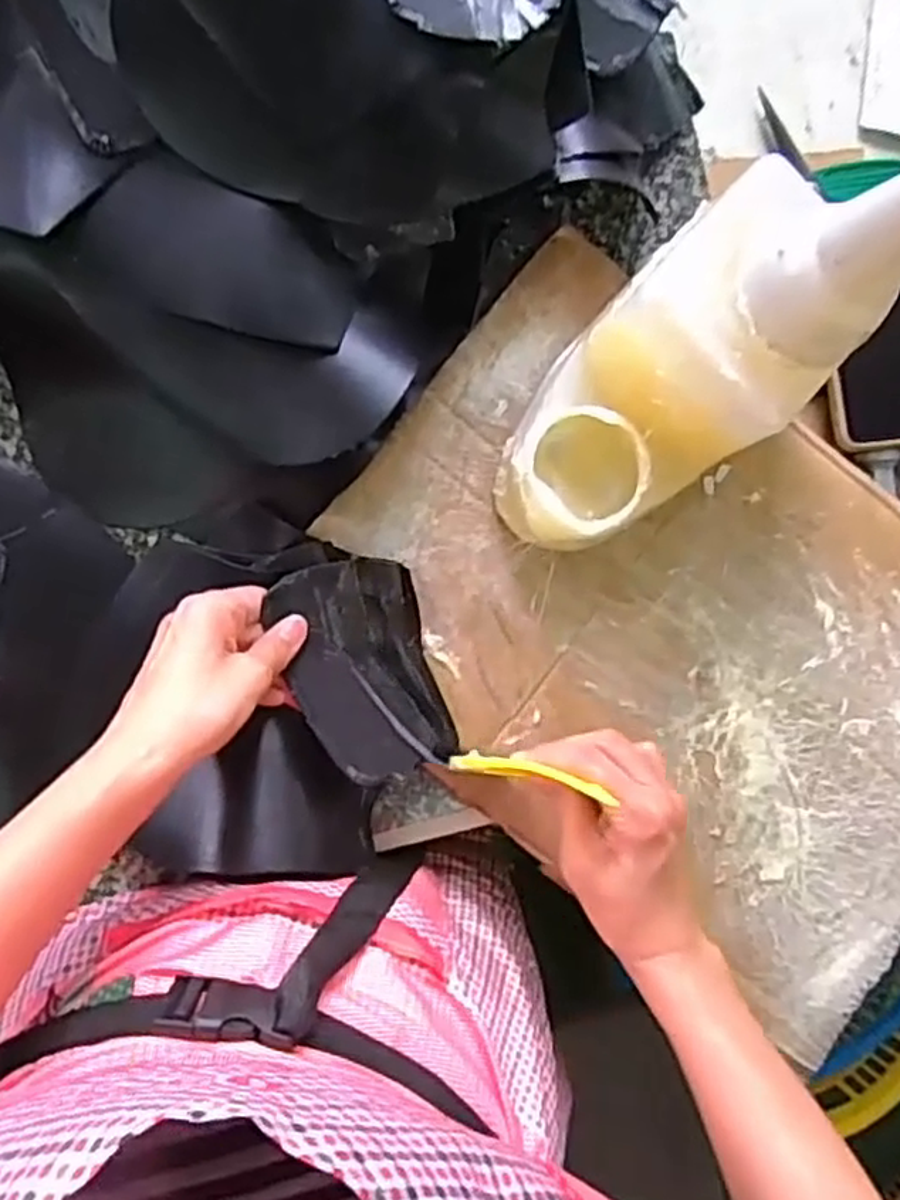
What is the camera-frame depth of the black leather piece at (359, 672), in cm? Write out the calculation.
Opposite edges: (321, 563), (398, 777)
Real size parallel to the image plane ~ 13.0 cm
Size in pixels = sqrt((398 - 321)**2 + (777 - 563)**2) = 227 px
Focal length ~ 880 px
Depth = focal length * real size / size in pixels = 880 * 13.0 / 227 = 50.4 cm
